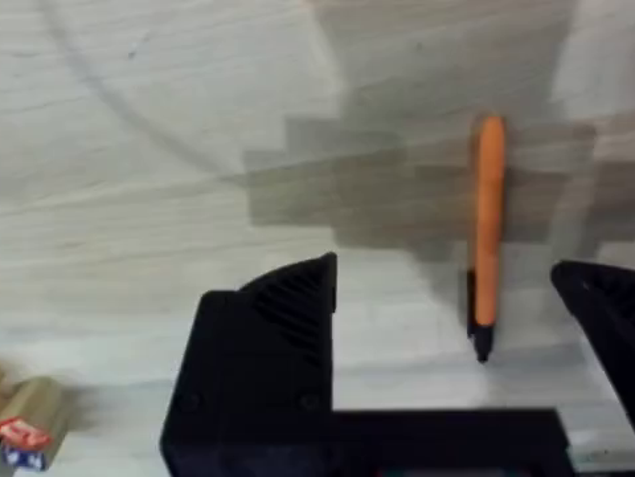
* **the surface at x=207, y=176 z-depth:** 8.8 inches
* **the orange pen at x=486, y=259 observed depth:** 8.8 inches
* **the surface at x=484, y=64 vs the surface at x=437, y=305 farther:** The surface at x=437, y=305
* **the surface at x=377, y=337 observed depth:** 10.8 inches
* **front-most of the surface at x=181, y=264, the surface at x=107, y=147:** The surface at x=107, y=147
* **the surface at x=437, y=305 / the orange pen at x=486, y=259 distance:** 1.7 inches
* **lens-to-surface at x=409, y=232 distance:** 9.0 inches
